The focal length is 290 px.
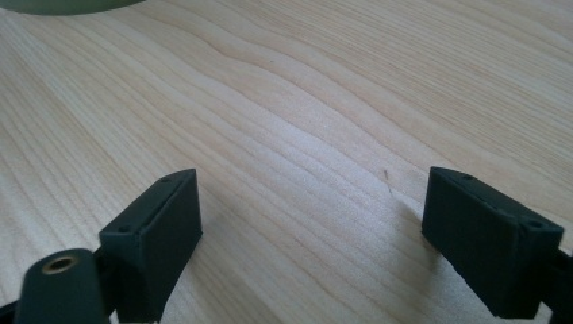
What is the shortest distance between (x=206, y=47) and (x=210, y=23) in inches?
0.76

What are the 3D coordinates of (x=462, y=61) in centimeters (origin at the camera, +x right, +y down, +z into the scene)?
(8.6, -4.9, 14.1)

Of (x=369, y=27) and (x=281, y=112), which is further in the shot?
(x=369, y=27)

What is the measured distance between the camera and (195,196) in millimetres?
84

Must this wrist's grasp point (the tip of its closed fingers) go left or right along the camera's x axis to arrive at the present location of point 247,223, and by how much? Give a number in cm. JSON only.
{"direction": "left", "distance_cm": 2.2}

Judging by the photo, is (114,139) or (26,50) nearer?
(114,139)

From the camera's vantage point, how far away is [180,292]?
0.092 metres

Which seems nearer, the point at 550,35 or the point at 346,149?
the point at 346,149

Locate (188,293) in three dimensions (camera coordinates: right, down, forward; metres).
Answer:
(-0.030, 0.041, 0.091)

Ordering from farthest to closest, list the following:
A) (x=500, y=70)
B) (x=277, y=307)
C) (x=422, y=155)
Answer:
1. (x=500, y=70)
2. (x=422, y=155)
3. (x=277, y=307)

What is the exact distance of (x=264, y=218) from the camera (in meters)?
0.103

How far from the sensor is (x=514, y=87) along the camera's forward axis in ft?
0.438

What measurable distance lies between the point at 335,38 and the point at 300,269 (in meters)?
0.114

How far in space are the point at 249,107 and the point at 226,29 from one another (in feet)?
0.179

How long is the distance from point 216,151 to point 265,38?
0.070 meters

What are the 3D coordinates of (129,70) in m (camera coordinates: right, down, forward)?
(-0.074, -0.043, 0.139)

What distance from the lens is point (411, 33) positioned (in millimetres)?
152

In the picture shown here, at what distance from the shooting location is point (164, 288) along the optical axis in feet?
0.213

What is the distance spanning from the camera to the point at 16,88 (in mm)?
133

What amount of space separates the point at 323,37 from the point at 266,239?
4.19 inches

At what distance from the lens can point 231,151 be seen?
11.6 centimetres

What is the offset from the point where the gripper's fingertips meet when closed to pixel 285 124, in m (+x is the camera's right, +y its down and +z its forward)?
(-0.009, -0.022, 0.011)

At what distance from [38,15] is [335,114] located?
0.560 feet

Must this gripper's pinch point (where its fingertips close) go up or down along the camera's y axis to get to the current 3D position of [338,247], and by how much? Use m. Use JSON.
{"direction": "down", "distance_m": 0.022}

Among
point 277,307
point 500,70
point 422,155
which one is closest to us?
point 277,307

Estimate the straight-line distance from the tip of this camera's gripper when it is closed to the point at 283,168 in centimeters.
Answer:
1.1

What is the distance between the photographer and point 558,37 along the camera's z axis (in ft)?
0.492
